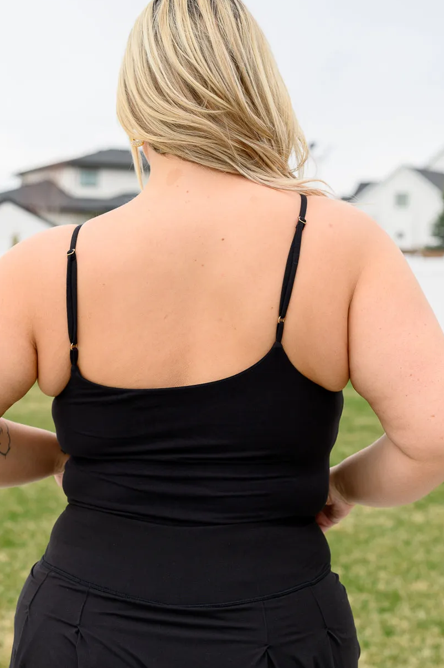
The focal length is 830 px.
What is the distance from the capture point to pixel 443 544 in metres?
5.27

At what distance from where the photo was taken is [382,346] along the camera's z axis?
1045 mm

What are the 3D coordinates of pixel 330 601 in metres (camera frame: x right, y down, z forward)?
(0.15, 0.36, 1.12)

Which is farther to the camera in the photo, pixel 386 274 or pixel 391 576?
pixel 391 576

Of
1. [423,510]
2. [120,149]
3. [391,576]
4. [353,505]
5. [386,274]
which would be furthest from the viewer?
[120,149]

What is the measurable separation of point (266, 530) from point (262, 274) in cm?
33

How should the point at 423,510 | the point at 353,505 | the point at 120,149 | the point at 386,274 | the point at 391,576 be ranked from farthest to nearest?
the point at 120,149
the point at 423,510
the point at 391,576
the point at 353,505
the point at 386,274

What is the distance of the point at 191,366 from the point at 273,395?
109 millimetres

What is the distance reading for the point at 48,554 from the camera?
1.15 meters

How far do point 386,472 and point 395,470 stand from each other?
0.02 metres

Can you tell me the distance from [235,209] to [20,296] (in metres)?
0.29

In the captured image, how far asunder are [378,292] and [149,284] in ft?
0.94

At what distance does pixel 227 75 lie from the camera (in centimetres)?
106

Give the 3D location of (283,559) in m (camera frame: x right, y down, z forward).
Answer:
(0.08, 0.29, 1.08)

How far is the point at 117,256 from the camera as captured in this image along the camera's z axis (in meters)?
1.05

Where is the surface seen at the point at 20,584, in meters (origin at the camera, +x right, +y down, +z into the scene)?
(-1.08, 1.34, 4.40)

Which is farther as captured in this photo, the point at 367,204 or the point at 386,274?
the point at 367,204

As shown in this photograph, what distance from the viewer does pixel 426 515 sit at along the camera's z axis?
5964 mm

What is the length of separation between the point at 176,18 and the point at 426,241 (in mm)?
39032

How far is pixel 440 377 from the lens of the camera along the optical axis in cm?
105

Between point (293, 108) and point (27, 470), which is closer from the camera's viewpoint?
point (293, 108)

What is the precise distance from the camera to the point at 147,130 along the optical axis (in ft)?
3.61

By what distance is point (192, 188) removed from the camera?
1.08 meters
